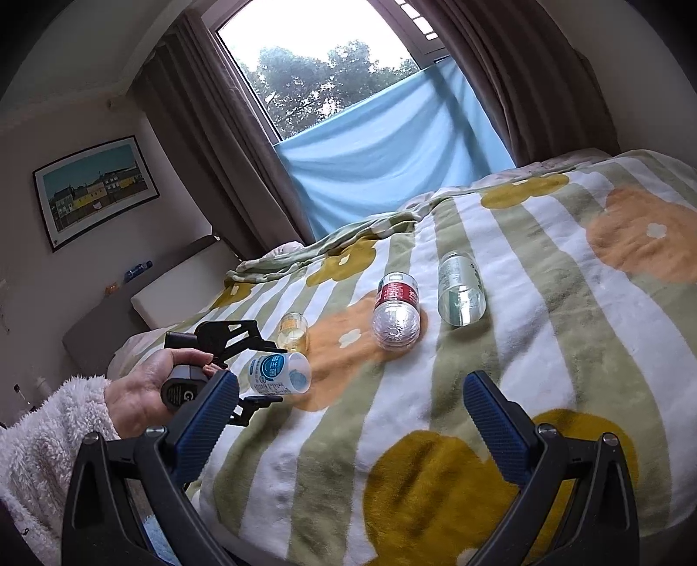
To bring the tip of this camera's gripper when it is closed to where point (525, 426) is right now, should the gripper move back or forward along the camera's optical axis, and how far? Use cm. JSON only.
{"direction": "back", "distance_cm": 6.2}

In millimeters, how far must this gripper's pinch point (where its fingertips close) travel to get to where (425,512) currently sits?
146

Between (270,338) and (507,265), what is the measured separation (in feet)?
1.75

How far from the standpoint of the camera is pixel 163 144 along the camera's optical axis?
1.18m

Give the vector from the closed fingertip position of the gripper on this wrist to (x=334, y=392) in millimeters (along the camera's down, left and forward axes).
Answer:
(90, 20, 215)

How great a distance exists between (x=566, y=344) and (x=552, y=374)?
0.04 m

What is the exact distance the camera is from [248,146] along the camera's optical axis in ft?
3.68

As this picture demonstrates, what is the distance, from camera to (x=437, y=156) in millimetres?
1083

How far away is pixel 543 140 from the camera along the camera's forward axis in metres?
0.73

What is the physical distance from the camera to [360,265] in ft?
2.39

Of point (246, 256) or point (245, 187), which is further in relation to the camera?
point (246, 256)

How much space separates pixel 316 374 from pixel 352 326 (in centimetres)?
12.3

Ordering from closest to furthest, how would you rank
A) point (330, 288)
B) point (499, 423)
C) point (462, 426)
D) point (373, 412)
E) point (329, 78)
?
point (499, 423)
point (462, 426)
point (373, 412)
point (330, 288)
point (329, 78)

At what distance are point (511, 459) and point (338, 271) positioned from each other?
721 millimetres

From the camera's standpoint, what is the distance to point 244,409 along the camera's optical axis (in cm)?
32.5

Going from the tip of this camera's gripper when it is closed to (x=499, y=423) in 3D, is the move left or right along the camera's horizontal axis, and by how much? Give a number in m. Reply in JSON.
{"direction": "right", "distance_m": 0.052}

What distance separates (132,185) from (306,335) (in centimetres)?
145.2

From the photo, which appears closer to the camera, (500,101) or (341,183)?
(500,101)

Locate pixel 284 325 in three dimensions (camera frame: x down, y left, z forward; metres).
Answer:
(0.053, 0.119, 0.485)

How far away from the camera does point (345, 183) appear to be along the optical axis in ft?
4.19

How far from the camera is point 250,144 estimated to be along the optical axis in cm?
111.4

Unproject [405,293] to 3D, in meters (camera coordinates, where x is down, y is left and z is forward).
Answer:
(-0.006, -0.078, 0.364)

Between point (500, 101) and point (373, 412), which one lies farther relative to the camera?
point (500, 101)

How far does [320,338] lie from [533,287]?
373 millimetres

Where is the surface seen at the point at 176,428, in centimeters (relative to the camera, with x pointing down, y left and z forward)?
(4.4, 5.7, 6.8)

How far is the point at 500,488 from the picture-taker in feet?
0.45

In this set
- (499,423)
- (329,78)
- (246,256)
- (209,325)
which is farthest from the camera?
(246,256)
